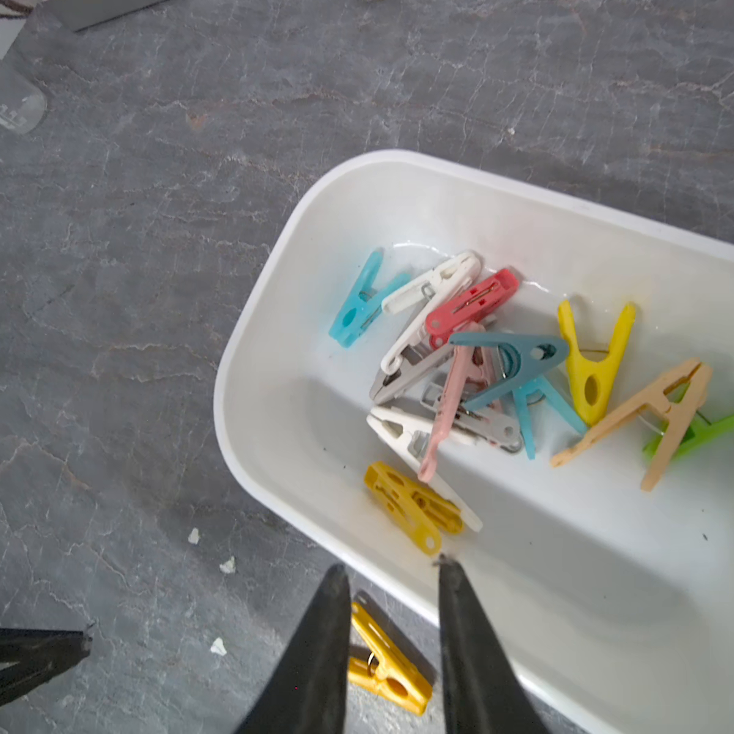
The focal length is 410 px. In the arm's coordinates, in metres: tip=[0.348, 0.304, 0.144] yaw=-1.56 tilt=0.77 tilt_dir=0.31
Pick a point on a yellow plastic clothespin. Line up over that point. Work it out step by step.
Yellow plastic clothespin: pixel (415, 506)
Where the gripper would land: (453, 530)
Error right in the picture ≈ -0.017 m
Error up in the picture ≈ 0.011 m
Picture right, in the arm's axes = (cos(yaw), sin(yaw)) = (cos(-1.56), sin(-1.56)) = (0.011, -1.000)
Picture up, in the arm's axes = (-sin(yaw), cos(yaw)) = (1.000, 0.011)
Move = error right × picture right + error up × picture up = -0.017 × (0.011, -1.000) + 0.011 × (1.000, 0.011) = (0.011, 0.017) m
Goal = tip + move = (0.348, 0.304) + (0.011, 0.017) = (0.359, 0.321) m
Distance to move = √(0.011² + 0.017²) = 0.02025 m
Lined up before the move (within 0.02 m)? 0.02025 ≥ 0.02, so no
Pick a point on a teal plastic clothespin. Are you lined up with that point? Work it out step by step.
Teal plastic clothespin: pixel (358, 314)
Where the gripper would land: (453, 530)
Error right in the picture ≈ -0.050 m
Error up in the picture ≈ 0.109 m
Picture right, in the arm's axes = (cos(yaw), sin(yaw)) = (cos(-1.56), sin(-1.56)) = (0.011, -1.000)
Picture up, in the arm's axes = (-sin(yaw), cos(yaw)) = (1.000, 0.011)
Move = error right × picture right + error up × picture up = -0.050 × (0.011, -1.000) + 0.109 × (1.000, 0.011) = (0.108, 0.051) m
Goal = tip + move = (0.348, 0.304) + (0.108, 0.051) = (0.456, 0.355) m
Distance to move = √(0.108² + 0.051²) = 0.119 m
Lined up (within 0.02 m)? 0.119 ≥ 0.02, so no
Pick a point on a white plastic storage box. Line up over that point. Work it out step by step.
White plastic storage box: pixel (676, 605)
Where the gripper would land: (453, 530)
Error right in the picture ≈ 0.096 m
Error up in the picture ≈ -0.027 m
Picture right, in the arm's axes = (cos(yaw), sin(yaw)) = (cos(-1.56), sin(-1.56)) = (0.011, -1.000)
Picture up, in the arm's axes = (-sin(yaw), cos(yaw)) = (1.000, 0.011)
Move = error right × picture right + error up × picture up = 0.096 × (0.011, -1.000) + (-0.027) × (1.000, 0.011) = (-0.026, -0.096) m
Goal = tip + move = (0.348, 0.304) + (-0.026, -0.096) = (0.322, 0.208) m
Distance to move = √((-0.026)² + (-0.096)²) = 0.099 m
Lined up before the move (within 0.02 m)? 0.099 ≥ 0.02, so no
